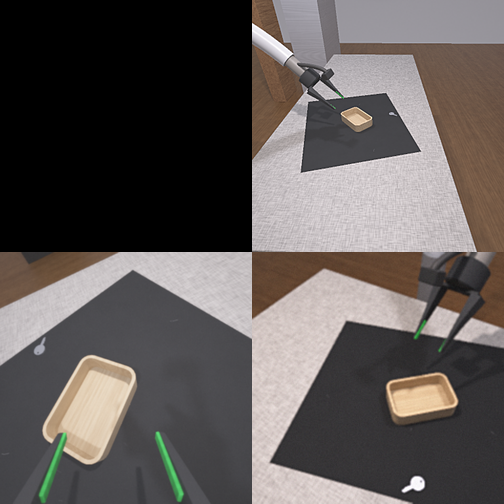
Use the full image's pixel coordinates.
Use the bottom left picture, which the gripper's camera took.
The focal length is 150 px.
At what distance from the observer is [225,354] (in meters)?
0.23

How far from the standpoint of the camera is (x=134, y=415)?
0.21 m

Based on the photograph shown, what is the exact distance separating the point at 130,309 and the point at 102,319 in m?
0.06

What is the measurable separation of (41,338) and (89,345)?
10.8cm

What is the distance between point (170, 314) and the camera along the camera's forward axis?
0.28m

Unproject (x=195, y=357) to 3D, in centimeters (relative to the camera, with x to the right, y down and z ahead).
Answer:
(10.1, -3.0, 23.7)

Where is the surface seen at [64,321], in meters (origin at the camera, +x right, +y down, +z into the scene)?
(-0.127, -0.115, 0.302)

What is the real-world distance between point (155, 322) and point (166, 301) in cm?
5.1

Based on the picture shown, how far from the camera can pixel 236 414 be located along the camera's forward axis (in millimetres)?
201

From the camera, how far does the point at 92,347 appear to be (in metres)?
0.27

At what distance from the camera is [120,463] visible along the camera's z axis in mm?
192

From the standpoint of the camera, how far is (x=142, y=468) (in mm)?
188

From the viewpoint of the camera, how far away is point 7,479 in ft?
0.65

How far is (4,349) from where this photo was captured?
0.29m

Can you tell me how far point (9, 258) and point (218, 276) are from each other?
2792mm

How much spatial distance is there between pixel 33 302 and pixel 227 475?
46.5 centimetres

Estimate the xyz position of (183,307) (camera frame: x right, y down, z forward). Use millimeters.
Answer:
(98, -123, 277)
